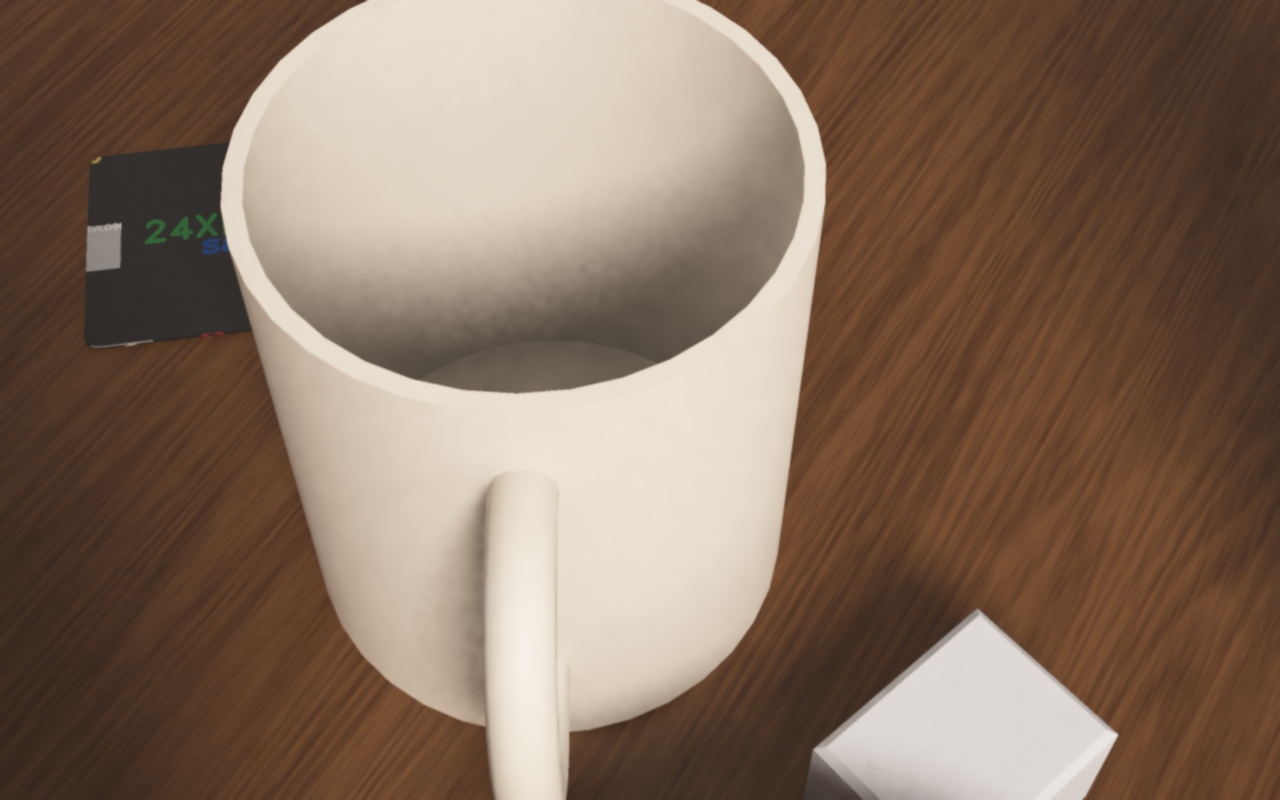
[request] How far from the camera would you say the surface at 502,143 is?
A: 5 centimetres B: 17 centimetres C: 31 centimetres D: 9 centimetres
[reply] C
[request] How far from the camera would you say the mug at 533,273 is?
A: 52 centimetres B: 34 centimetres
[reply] B
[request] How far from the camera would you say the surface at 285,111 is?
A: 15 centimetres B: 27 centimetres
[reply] B
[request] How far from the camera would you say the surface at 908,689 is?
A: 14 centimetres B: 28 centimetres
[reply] B
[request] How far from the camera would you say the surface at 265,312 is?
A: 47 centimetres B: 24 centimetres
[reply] B
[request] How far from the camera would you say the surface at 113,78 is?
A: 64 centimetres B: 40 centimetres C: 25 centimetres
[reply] B
